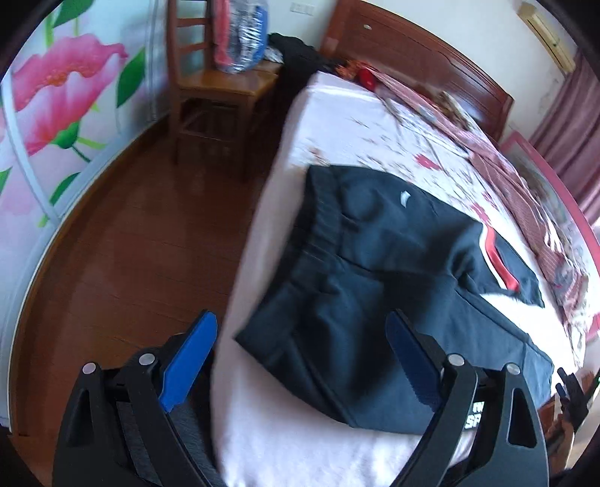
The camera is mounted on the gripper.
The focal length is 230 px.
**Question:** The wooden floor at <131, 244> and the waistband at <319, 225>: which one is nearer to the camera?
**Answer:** waistband

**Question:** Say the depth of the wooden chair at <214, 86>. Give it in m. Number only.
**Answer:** 0.681

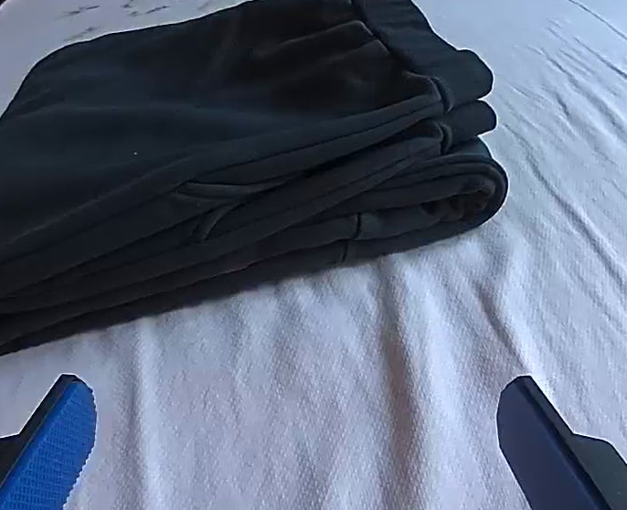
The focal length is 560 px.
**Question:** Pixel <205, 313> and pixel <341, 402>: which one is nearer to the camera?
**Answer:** pixel <341, 402>

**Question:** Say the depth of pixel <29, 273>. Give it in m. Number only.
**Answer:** 0.232

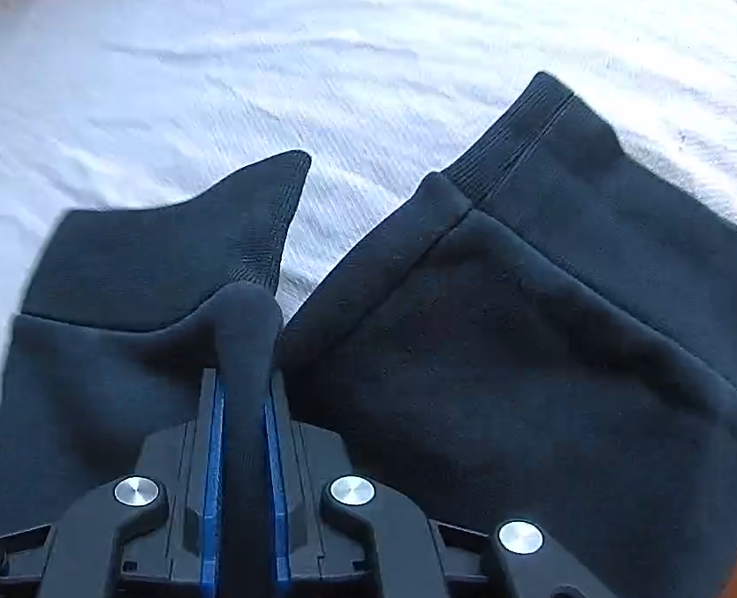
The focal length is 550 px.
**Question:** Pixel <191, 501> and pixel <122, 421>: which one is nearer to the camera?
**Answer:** pixel <191, 501>

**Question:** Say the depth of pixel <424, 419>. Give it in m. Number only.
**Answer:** 0.138

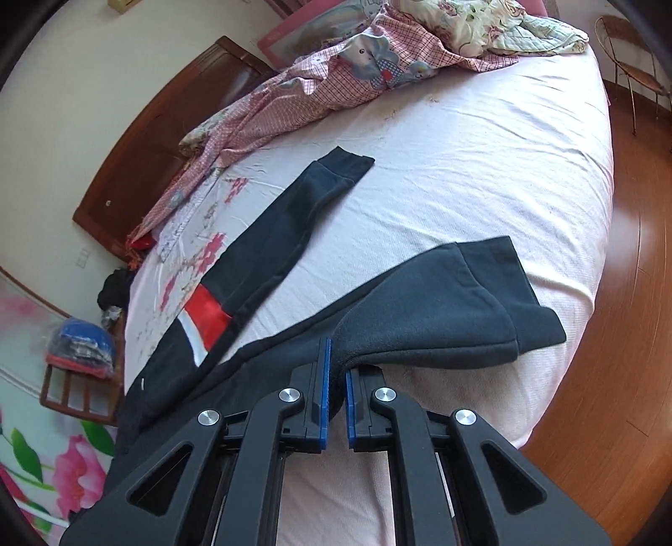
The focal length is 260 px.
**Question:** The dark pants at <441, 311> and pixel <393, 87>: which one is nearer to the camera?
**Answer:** dark pants at <441, 311>

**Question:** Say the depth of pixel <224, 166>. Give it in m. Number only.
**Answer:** 0.874

